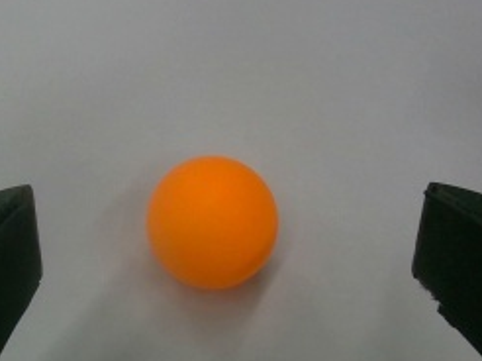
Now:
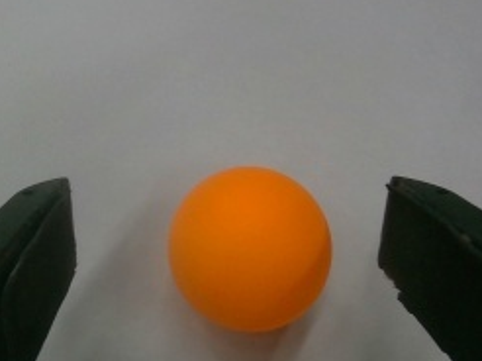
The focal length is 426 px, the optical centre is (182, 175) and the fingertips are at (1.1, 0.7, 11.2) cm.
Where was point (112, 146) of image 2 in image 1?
[98, 143]
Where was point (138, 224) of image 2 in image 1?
[120, 210]
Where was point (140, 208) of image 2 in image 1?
[122, 197]
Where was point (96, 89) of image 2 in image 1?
[86, 93]
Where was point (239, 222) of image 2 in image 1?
[203, 202]
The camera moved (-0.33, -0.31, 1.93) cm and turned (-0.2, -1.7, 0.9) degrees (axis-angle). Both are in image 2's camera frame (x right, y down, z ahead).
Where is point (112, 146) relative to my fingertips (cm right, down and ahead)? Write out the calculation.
Same point in image 1: (98, 143)
Lens distortion: small
Without the rotation = (98, 143) rotated by (0.2, 1.7, -0.9) degrees = (111, 143)
Shift in y = 143 - 146 = -3 px, too small to triangulate
Depth ≈ 14.6 cm
Right of the camera = (x - centre x) * depth / focal length = (112 - 182) * 14.6 / 426 = -2.4 cm
Down from the camera = (y - centre y) * depth / focal length = (146 - 175) * 14.6 / 426 = -1.0 cm
From the fingertips = (right, down, depth) - fingertips = (-2.4, -1.0, 14.6) - (1.1, 0.7, 11.2) = (-3.5, -1.7, 3.4) cm
Would the fingertips close on that exact spot? no
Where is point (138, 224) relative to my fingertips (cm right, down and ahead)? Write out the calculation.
Same point in image 1: (120, 210)
Lens distortion: small
Without the rotation = (120, 210) rotated by (0.2, 1.7, -0.9) degrees = (133, 209)
Shift in y = 209 - 224 = -15 px
Pixels from centre = 209 - 175 = 34 px
Depth = (focal length * move down - pixels from centre * move ahead) / shift = (426 * (-0.31) - 34 * 1.93) / (-15) = (-132.06 - 65.62) / (-15) = -197.68 / (-15) = 13.2 cm
Right of the camera = (x - centre x) * depth / focal length = (138 - 182) * 13.2 / 426 = -1.4 cm
Down from the camera = (y - centre y) * depth / focal length = (224 - 175) * 13.2 / 426 = 1.5 cm
From the fingertips = (right, down, depth) - fingertips = (-1.4, 1.5, 13.2) - (1.1, 0.7, 11.2) = (-2.5, 0.8, 2.0) cm
Would the fingertips close on that exact spot? no
